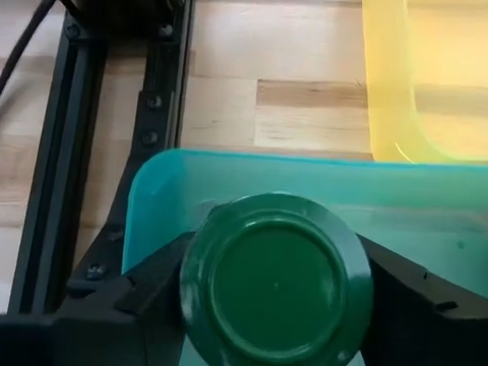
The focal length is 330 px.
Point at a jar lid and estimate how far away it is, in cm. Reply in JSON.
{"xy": [275, 282], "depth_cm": 7.5}
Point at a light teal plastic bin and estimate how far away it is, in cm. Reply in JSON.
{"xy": [435, 220], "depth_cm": 17.7}
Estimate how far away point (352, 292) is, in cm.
7.4
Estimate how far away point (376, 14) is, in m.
0.200
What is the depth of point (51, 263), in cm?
17.2
